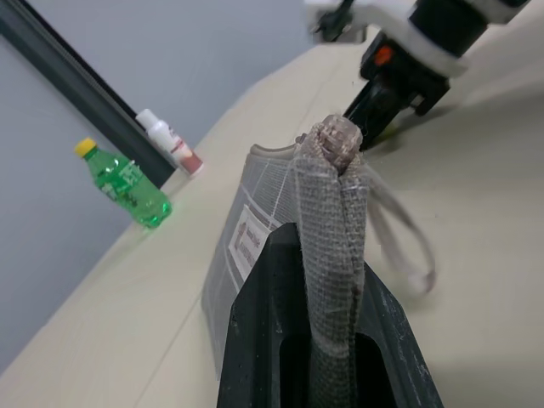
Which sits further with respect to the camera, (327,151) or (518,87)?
(518,87)

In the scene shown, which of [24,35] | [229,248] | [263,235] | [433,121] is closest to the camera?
[263,235]

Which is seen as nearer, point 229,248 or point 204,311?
point 229,248

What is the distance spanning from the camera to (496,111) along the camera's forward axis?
20.7 centimetres

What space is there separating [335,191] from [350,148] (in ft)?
0.03

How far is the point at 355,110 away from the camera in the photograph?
24.8 centimetres

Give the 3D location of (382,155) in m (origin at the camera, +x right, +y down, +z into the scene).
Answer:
(0.084, -0.038, 0.252)

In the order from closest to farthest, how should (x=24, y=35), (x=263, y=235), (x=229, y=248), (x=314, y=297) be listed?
(x=314, y=297) < (x=263, y=235) < (x=229, y=248) < (x=24, y=35)

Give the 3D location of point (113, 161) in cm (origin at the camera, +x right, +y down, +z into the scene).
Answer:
(-22.8, -6.6, 48.0)

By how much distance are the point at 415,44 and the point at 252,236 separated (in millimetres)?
155

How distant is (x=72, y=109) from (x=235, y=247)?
0.91m

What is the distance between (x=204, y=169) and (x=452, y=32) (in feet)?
1.49

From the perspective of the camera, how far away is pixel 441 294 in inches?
5.61

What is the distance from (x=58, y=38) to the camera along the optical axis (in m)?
0.80

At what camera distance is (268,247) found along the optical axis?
0.08 metres

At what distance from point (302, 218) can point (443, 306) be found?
10.7 centimetres

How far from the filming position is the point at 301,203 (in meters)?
0.06

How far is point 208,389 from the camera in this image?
19.7cm

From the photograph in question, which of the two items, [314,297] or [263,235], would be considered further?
[263,235]

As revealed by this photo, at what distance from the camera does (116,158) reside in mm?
486

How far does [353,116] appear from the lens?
251mm

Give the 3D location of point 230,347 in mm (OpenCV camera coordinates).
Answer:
(-7, 25, 60)

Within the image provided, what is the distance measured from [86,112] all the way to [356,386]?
1.00 m
